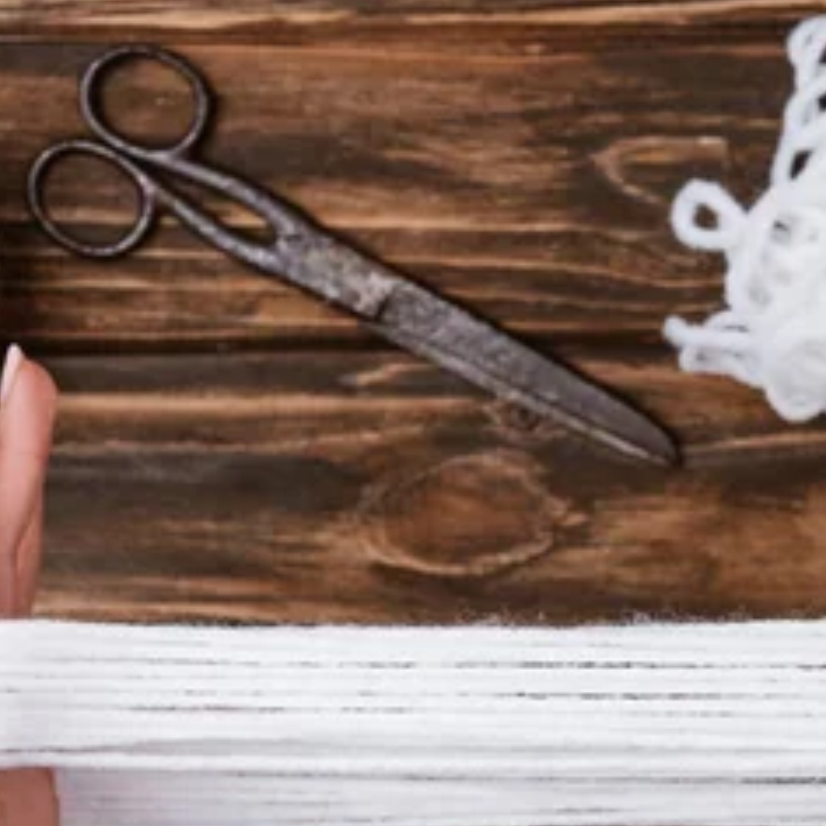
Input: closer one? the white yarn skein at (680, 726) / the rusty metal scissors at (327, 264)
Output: The white yarn skein.
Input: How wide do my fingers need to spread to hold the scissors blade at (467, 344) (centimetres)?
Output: 1.6 cm.
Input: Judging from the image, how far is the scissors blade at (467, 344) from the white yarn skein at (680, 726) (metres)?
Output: 0.160 m.
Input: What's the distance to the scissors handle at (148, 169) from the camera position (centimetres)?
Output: 75.9 cm.
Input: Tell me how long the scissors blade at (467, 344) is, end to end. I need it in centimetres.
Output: 12.0 cm.
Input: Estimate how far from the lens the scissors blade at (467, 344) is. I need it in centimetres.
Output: 74.3 cm.
